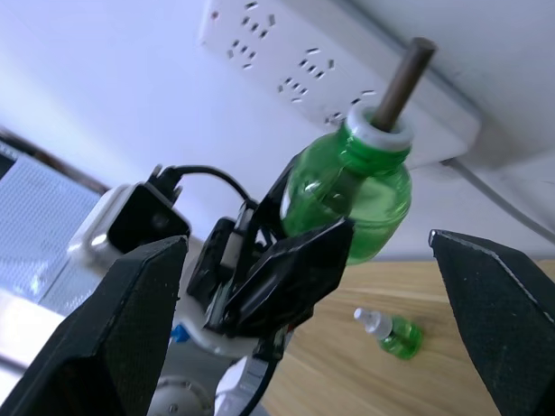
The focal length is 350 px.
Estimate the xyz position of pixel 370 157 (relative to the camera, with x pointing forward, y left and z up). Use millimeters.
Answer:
(127, -33, 18)

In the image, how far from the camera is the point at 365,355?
462 millimetres

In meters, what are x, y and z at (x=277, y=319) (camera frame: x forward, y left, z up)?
(0.141, 0.000, -0.045)

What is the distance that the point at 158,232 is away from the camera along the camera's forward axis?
0.636ft

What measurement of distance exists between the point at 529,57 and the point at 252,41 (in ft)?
0.542

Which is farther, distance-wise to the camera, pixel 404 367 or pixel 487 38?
pixel 404 367

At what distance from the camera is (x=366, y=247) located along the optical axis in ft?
0.491

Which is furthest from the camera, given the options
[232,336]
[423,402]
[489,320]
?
[423,402]

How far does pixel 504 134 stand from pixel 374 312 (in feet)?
0.799

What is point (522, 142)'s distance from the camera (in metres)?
0.237

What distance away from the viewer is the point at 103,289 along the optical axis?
0.070 meters

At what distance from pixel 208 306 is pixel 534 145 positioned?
0.768 feet

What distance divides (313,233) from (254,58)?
0.592ft

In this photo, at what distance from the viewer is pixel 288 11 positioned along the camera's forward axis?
205 millimetres

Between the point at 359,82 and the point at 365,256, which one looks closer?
the point at 365,256

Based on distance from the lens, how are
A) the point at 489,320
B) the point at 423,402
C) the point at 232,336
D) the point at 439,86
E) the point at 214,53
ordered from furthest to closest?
the point at 423,402 → the point at 214,53 → the point at 439,86 → the point at 232,336 → the point at 489,320

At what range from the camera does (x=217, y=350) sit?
6.62 inches

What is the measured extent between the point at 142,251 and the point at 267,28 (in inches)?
7.35

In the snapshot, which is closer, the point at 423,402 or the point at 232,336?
the point at 232,336

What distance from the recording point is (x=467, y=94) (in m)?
0.228

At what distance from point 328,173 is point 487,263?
0.070 metres

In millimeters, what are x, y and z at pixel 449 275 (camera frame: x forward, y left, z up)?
(95, -46, -18)

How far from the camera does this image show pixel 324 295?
130 millimetres
